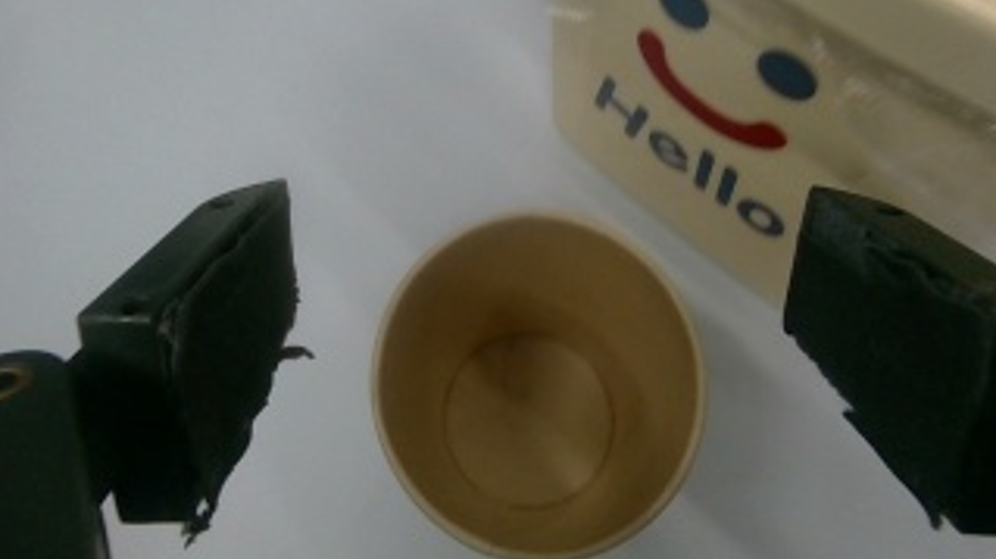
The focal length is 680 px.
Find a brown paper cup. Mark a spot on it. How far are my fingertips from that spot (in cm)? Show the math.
Where the fingertips would meet: at (526, 245), depth ≈ 11.2 cm
Brown paper cup: at (541, 370), depth ≈ 22.2 cm
Ahead = object depth − fingertip depth = 22.2 − 11.2 = 11.0 cm
Right of the fingertips ≈ 1.4 cm
Down from the fingertips ≈ 4.9 cm
Distance = √(ahead² + right² + down²) = √(11.0² + 1.4² + 4.9²) = 12.1 cm
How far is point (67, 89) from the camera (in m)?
0.28
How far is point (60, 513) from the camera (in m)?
0.05
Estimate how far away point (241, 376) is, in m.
0.08
